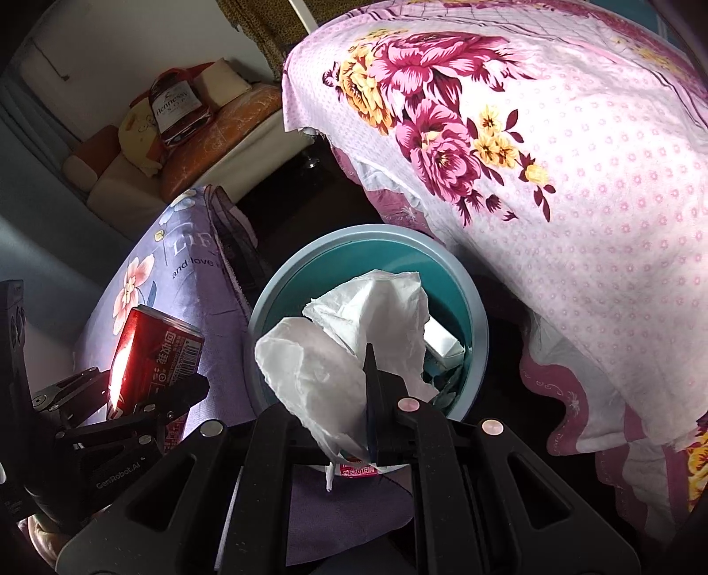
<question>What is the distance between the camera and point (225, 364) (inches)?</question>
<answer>Roughly 9.2 in.</answer>
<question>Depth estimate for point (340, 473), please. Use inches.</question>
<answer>Roughly 7.1 in.</answer>
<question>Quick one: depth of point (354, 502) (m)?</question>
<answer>Roughly 0.181 m.</answer>
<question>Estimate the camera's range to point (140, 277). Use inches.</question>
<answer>Roughly 14.5 in.</answer>
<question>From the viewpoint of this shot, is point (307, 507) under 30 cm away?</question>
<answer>Yes.</answer>
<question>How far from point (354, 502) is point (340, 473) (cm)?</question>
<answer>Roughly 4.1 cm.</answer>
